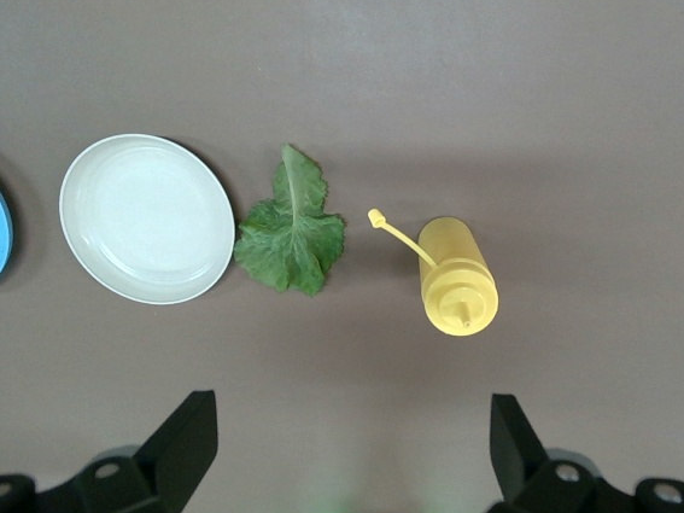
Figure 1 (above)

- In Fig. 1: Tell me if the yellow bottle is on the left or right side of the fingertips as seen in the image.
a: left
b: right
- b
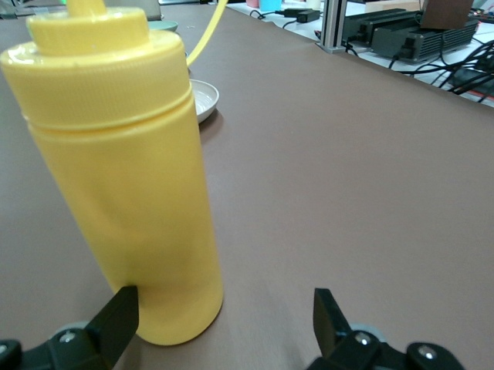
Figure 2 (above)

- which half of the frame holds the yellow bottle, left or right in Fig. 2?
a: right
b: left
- b
